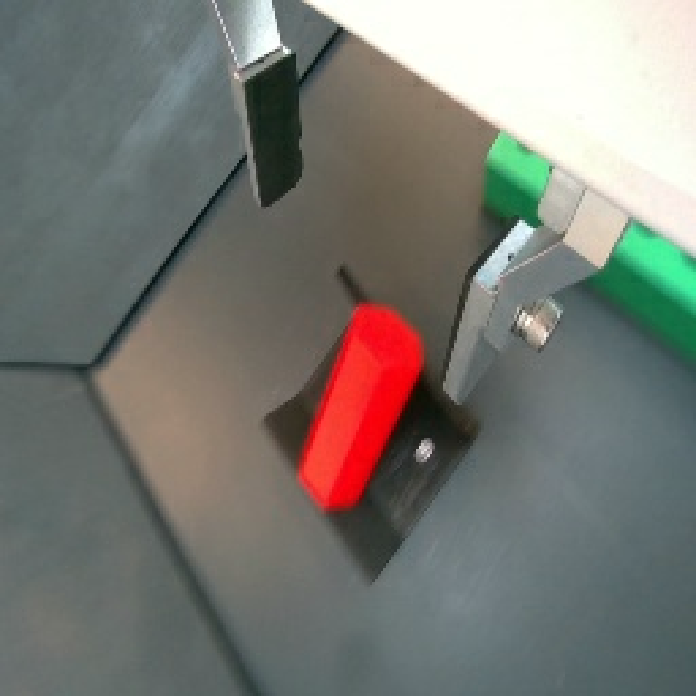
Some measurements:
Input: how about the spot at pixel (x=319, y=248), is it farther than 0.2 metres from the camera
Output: Yes.
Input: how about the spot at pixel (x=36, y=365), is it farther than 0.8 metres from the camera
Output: No.
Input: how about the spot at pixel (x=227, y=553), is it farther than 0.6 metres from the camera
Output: No.
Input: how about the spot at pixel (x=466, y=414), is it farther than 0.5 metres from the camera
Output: No.
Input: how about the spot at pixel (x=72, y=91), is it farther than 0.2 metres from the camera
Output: Yes.
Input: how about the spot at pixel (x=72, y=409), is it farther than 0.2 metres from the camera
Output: Yes.
